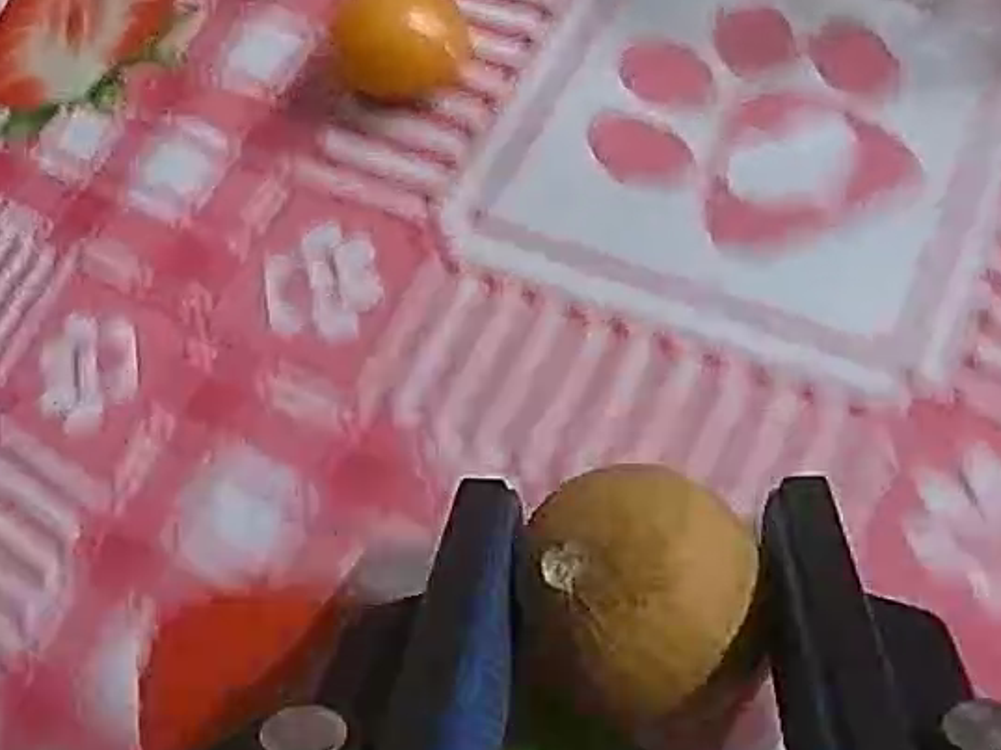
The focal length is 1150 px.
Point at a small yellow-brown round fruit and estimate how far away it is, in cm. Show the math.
Location: (639, 589)
Endpoints: (606, 467), (707, 686)
Apparent size = sqrt((707 - 606)**2 + (686 - 467)**2) = 241 px
Real size ~ 2.3 cm
Depth = focal length * real size / apparent size = 1150 * 2.3 / 241 = 11.0 cm
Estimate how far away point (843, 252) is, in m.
0.153
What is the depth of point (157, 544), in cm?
14.6
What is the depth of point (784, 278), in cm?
15.2
